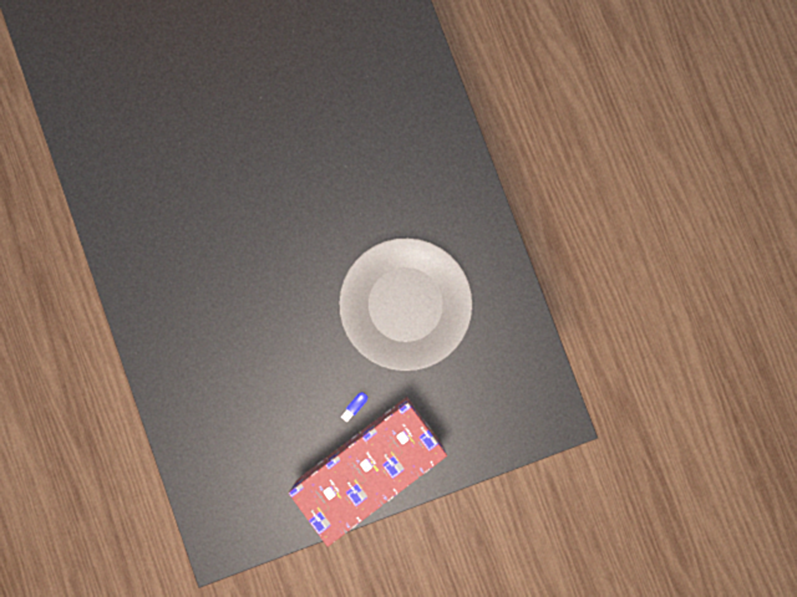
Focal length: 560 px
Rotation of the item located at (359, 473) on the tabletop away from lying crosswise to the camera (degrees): 37 degrees
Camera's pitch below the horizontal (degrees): 87 degrees
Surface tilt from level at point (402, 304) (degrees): 0 degrees
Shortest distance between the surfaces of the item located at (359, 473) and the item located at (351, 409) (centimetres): 2.6 centimeters
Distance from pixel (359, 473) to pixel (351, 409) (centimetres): 10.5 centimeters
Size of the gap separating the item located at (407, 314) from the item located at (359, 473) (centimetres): 4.3 centimeters
